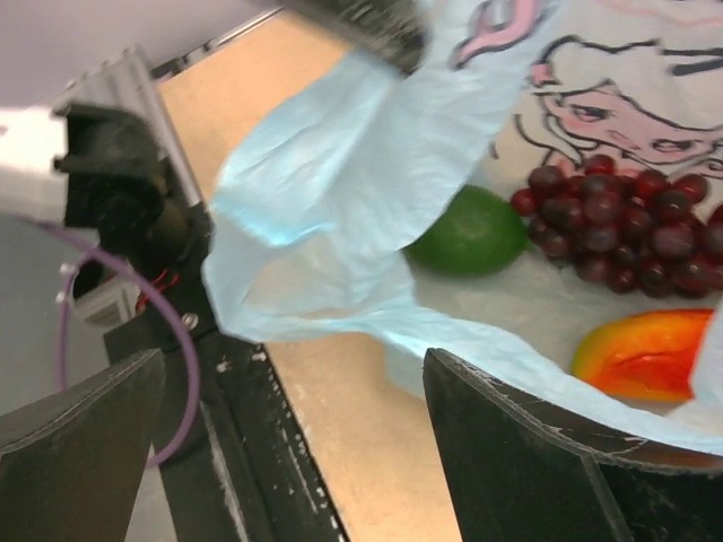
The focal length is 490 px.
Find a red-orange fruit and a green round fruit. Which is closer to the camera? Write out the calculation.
Red-orange fruit: pixel (645, 356), depth ≈ 29.1 cm
Green round fruit: pixel (470, 232), depth ≈ 33.8 cm
Depths: 29.1 < 33.8
Answer: red-orange fruit
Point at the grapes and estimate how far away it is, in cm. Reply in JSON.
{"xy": [645, 232], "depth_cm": 30.4}
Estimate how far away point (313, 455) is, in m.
0.35
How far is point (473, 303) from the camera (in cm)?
36.3
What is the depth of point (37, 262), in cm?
49.7
